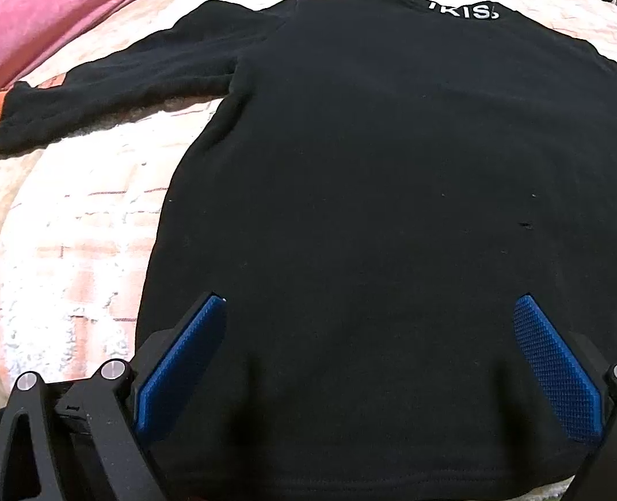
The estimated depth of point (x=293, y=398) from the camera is 0.133 m.
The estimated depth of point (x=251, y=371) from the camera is 0.140 m.
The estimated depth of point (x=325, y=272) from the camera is 0.156 m.
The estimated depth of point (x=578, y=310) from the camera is 0.134 m.
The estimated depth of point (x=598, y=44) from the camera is 0.310 m.
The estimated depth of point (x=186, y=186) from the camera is 0.180 m.
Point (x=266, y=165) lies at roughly 0.184 m from the camera.
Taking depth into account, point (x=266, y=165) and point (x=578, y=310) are 0.177 m apart.
